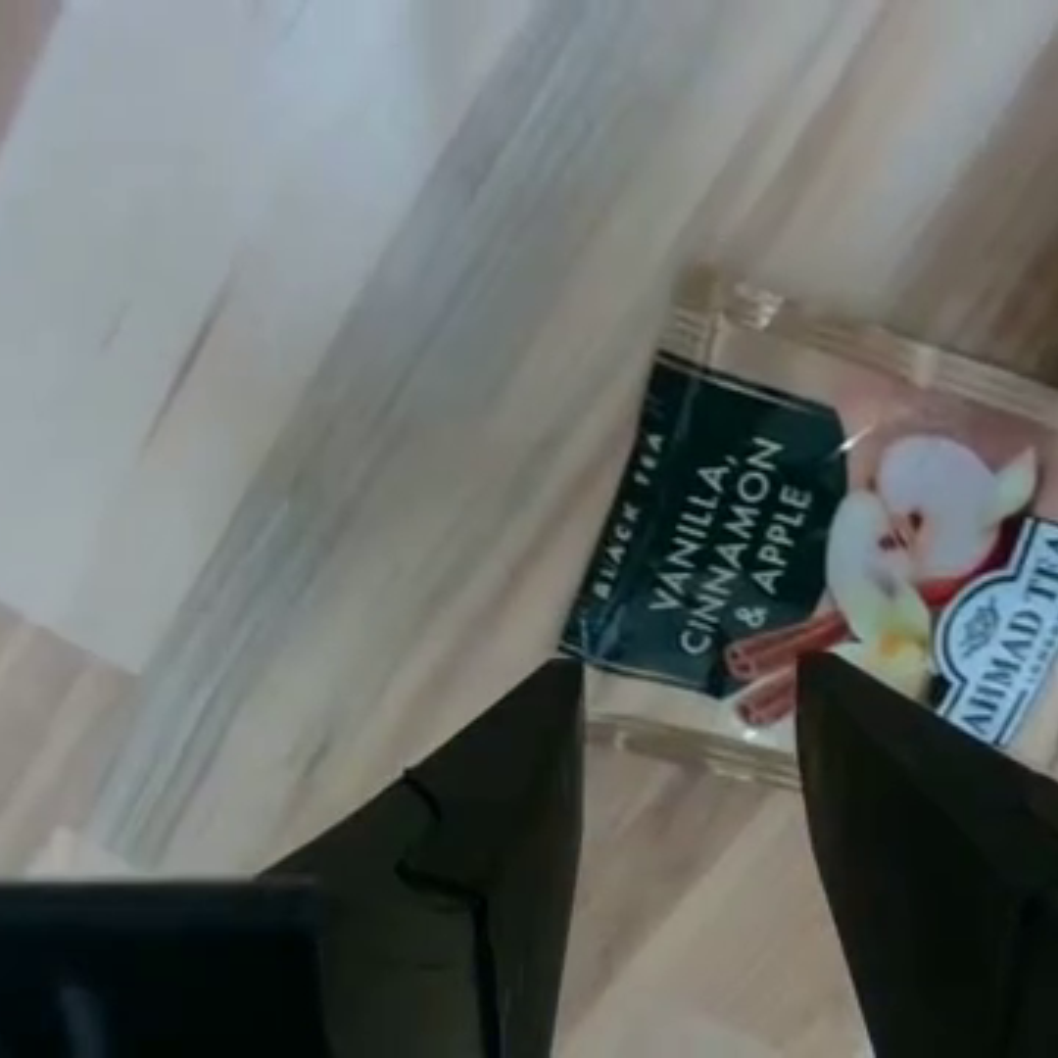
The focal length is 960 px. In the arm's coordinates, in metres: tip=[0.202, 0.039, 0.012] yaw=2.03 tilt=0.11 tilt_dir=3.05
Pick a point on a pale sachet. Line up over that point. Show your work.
Pale sachet: at (841, 559)
Where the gripper would land: (675, 629)
Error right in the image: about 0.023 m
Error up in the image: about 0.010 m
Image right, in the arm's axes = (cos(yaw), sin(yaw)) = (cos(2.03), sin(2.03)) = (-0.443, 0.896)
Image up, in the arm's axes = (-sin(yaw), cos(yaw)) = (-0.896, -0.443)
Move = error right * image right + error up * image up = 0.023 * (-0.443, 0.896) + 0.010 * (-0.896, -0.443) = (-0.019, 0.016) m
Goal = tip + move = (0.202, 0.039) + (-0.019, 0.016) = (0.183, 0.055) m
Length of the move = sqrt((-0.019)^2 + 0.016^2) = 0.025 m
Lined up before the move (within 0.02 m)? 0.025 >= 0.02, so no
